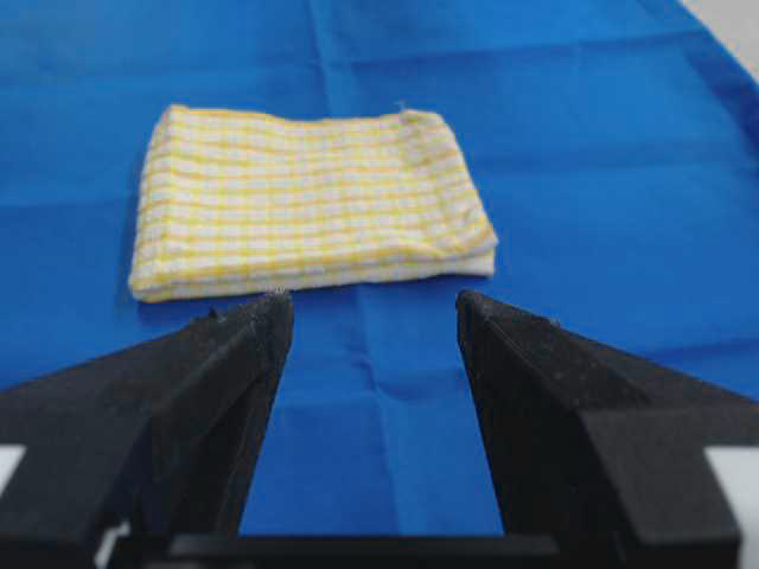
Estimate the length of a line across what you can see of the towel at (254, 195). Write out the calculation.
Real size: about 18.0 cm
Endpoints: (138, 205), (469, 179)
Size in pixels = sqrt((469 - 138)^2 + (205 - 179)^2) = 332 px
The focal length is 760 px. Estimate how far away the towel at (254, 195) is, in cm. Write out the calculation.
Depth = focal length * real size / size in pixels = 760 * 18.0 / 332 = 41.2 cm
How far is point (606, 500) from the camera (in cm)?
8.9
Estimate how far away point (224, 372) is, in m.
0.113
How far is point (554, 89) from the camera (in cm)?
52.0
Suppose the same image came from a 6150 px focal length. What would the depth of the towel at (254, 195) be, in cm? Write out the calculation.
Depth = focal length * real size / size in pixels = 6150 * 18.0 / 332 = 333.4 cm
